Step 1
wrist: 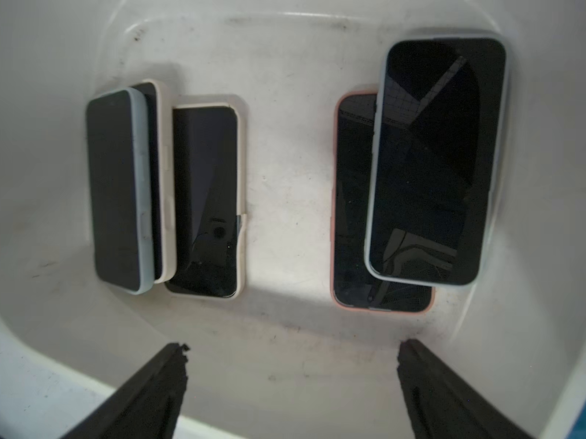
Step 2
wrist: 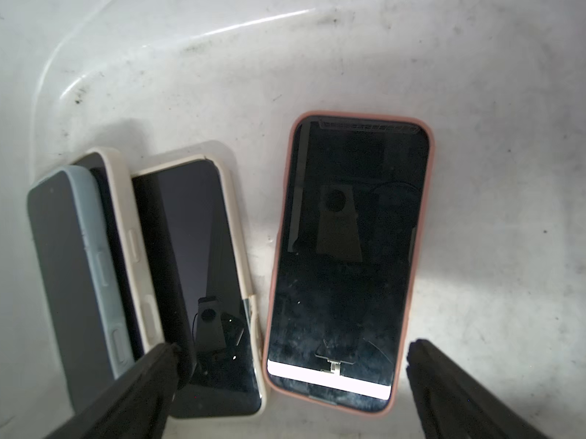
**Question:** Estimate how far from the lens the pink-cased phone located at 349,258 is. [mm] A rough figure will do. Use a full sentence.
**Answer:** Along the camera's viewing axis, the pink-cased phone located at 349,258 is 133 mm out.

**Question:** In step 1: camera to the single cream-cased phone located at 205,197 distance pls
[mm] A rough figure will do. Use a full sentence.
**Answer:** In camera coordinates, the single cream-cased phone located at 205,197 has a depth of 198 mm.

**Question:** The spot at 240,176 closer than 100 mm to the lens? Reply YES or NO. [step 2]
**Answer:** NO

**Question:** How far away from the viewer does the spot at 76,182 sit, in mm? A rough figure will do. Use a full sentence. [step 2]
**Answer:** The distance between the lens and the spot at 76,182 is 131 mm.

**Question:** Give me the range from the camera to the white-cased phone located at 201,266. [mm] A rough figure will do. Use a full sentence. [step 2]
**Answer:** From the lens, the white-cased phone located at 201,266 is about 148 mm away.

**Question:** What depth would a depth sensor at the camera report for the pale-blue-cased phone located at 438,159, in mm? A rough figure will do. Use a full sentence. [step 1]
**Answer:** Seen from the camera, the pale-blue-cased phone located at 438,159 lies at a depth of 162 mm.

